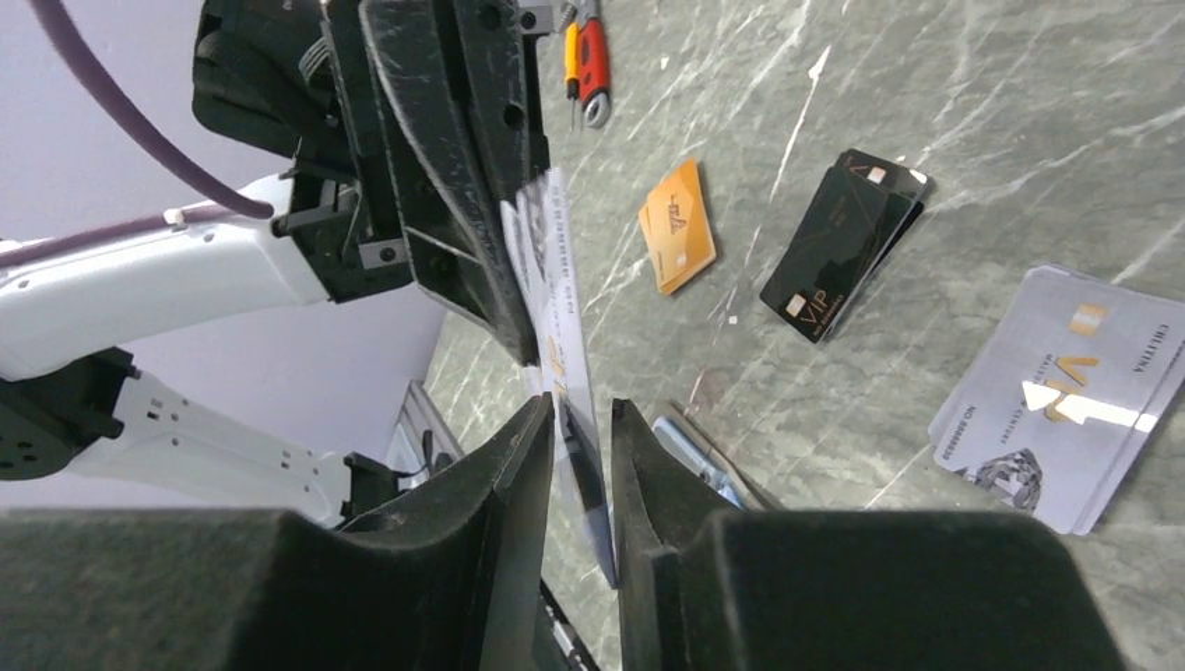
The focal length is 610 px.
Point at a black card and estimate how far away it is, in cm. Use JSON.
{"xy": [865, 203], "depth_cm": 31.3}
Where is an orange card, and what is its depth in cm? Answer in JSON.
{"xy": [677, 231], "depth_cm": 43.8}
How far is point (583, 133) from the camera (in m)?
0.610
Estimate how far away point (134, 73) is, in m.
0.621
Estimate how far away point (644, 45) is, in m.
0.547
